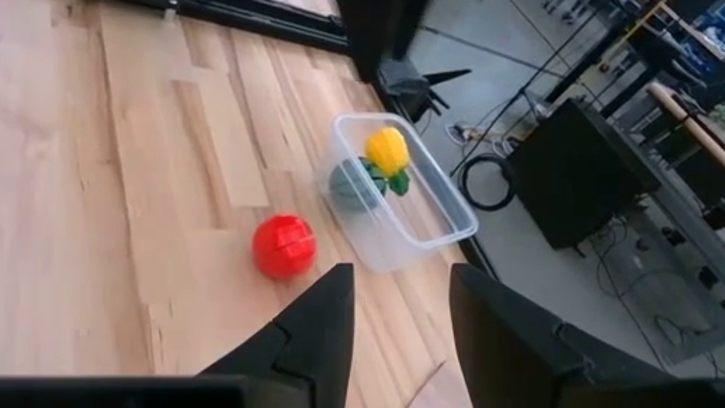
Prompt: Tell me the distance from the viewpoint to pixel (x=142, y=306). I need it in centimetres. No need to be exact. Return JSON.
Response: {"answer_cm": 35}

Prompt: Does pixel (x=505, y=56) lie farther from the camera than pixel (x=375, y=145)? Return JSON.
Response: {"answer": true}

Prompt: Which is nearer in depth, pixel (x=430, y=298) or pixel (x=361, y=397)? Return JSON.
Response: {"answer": "pixel (x=361, y=397)"}

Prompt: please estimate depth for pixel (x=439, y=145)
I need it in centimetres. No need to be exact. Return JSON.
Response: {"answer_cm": 269}

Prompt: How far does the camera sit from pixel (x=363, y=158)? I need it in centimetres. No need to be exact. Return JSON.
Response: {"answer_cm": 52}

